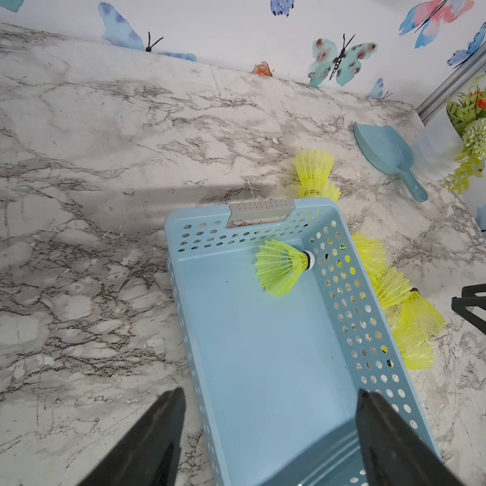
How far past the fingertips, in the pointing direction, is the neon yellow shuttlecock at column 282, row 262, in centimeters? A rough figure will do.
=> 22 centimeters
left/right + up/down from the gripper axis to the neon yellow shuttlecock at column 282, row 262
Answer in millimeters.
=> Right 17 millimeters, down 73 millimeters
